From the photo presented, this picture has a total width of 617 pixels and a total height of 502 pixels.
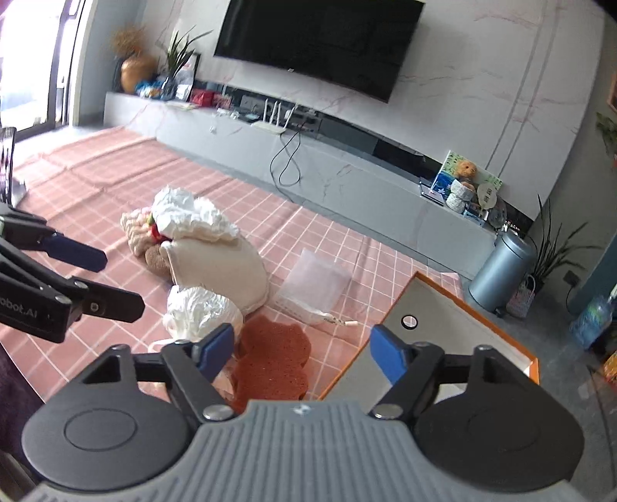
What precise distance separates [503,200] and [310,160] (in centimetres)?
124.9

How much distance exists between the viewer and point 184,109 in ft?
5.549

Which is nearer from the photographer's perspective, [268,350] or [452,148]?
[268,350]

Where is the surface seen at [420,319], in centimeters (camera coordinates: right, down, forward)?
(15.2, 7.7, 35.5)

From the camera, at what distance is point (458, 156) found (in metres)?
1.474

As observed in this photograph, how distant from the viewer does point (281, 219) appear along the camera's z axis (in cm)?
58.3

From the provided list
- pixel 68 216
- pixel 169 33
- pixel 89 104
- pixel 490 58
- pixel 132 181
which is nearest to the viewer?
pixel 68 216

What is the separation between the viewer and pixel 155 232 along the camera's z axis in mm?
362

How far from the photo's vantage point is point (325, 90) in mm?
1593

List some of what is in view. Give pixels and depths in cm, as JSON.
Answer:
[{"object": "open orange box", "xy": [444, 321], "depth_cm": 33.3}]

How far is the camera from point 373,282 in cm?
50.1

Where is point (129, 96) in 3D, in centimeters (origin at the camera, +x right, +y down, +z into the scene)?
(-145.0, -135.4, 178.5)

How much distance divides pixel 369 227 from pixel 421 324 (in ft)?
4.414

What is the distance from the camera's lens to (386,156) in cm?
167.4

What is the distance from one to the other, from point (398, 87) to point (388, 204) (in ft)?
2.391

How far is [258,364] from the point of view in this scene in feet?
0.896

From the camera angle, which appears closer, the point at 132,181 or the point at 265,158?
the point at 132,181

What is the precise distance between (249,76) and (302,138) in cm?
67.1
